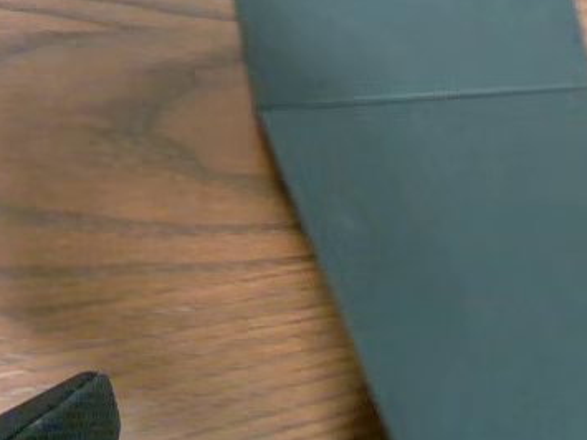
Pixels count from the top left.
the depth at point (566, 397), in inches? 6.7
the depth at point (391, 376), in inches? 6.5
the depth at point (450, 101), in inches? 9.8
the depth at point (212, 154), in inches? 8.4
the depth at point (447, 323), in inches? 7.0
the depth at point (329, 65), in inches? 9.2
